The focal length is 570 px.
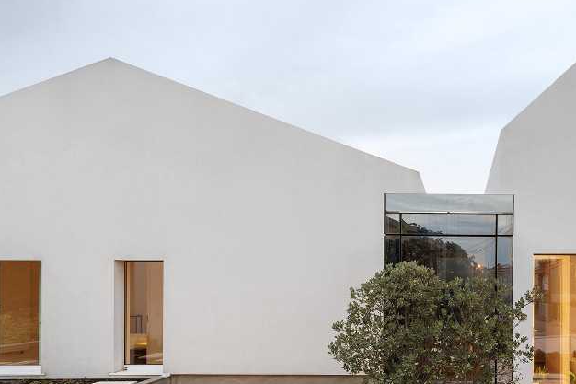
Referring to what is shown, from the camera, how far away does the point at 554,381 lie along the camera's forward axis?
9389mm

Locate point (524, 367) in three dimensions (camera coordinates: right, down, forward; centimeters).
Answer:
(362, 272, 908)

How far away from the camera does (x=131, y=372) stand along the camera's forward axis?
1012 cm

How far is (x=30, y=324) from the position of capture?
34.2ft

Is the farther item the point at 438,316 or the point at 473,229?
the point at 473,229

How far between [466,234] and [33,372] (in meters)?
7.92

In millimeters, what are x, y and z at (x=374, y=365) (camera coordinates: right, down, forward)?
(735, 1499, 4973)

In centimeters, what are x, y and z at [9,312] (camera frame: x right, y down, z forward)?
(-539, 234, 1054)

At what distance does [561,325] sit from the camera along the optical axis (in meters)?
9.51

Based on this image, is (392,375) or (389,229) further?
(389,229)

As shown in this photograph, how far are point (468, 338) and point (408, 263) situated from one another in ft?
2.67

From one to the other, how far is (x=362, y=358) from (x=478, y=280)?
1263 millimetres

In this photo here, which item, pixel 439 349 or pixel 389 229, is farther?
pixel 389 229

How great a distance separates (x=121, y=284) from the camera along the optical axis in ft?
34.1

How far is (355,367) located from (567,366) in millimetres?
6045

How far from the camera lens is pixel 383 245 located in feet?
31.9

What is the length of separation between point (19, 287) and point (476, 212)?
8.26 metres

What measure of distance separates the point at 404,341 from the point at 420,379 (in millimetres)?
389

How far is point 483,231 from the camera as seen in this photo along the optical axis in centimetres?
885

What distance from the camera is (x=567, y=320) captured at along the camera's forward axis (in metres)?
9.51

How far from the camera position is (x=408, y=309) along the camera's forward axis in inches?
202
